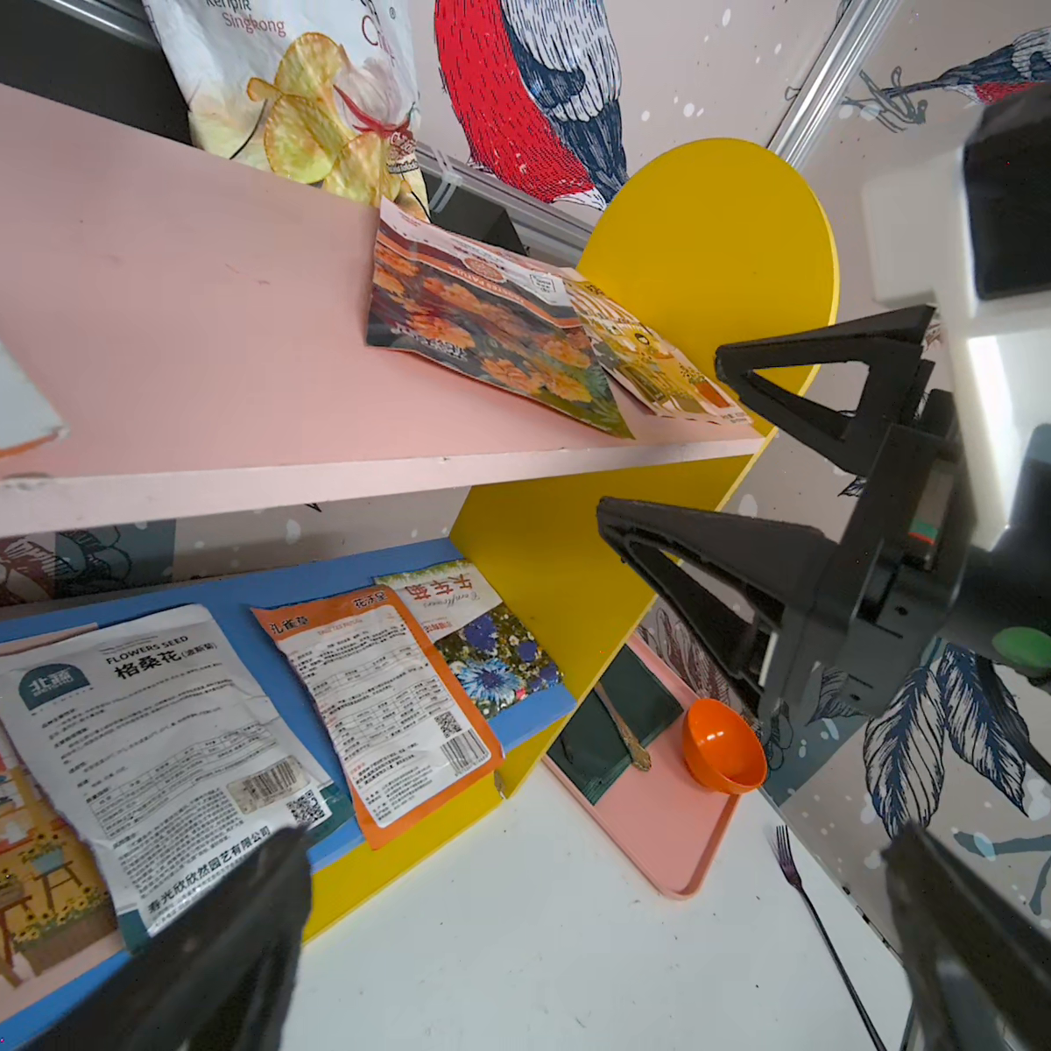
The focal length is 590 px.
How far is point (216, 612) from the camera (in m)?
0.39
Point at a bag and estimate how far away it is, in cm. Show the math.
Position in the image: (298, 81)
Endpoints: (189, 109), (417, 109)
Size in pixels = 417 - 189 = 228 px
Real size ≈ 12.4 cm
Distance from the camera = focal length · real size / size in pixels = 590 · 12.4 / 228 = 32.1 cm
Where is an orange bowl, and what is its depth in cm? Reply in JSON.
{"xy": [718, 742], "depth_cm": 73.2}
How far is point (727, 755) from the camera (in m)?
0.72
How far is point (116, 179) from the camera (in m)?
0.20
